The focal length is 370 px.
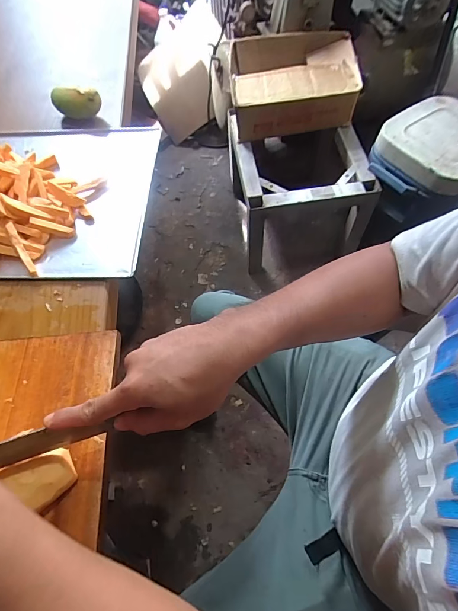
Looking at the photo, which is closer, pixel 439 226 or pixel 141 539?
pixel 439 226

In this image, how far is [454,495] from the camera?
9.69 inches

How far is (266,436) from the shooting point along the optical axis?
1.124m

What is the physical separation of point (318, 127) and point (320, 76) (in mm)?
147

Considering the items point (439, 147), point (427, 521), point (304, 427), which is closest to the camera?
point (427, 521)

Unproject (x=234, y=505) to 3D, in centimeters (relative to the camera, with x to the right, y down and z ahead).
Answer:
(1.5, 58.4, 103.7)

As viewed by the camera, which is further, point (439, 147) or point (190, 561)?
point (439, 147)

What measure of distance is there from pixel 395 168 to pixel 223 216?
2.372 feet

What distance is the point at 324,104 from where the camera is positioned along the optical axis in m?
1.244

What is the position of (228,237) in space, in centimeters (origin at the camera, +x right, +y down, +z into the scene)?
(-0.5, -28.5, 157.4)

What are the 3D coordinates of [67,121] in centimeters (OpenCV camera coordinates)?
(-30.4, -34.3, 69.3)

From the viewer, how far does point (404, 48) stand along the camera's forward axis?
5.401 feet

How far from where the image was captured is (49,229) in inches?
21.10

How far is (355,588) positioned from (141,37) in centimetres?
278.3

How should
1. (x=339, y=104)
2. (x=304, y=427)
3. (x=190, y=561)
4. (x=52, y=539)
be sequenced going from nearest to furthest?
(x=52, y=539), (x=304, y=427), (x=190, y=561), (x=339, y=104)

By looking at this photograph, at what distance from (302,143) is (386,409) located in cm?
170.6

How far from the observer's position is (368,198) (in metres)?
1.203

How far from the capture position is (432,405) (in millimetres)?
298

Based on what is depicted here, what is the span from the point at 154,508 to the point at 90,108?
1.018 m

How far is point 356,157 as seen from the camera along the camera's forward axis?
4.132 ft

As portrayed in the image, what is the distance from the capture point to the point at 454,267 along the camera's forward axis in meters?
0.342

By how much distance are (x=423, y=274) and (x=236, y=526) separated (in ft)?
3.072

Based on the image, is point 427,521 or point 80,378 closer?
point 427,521
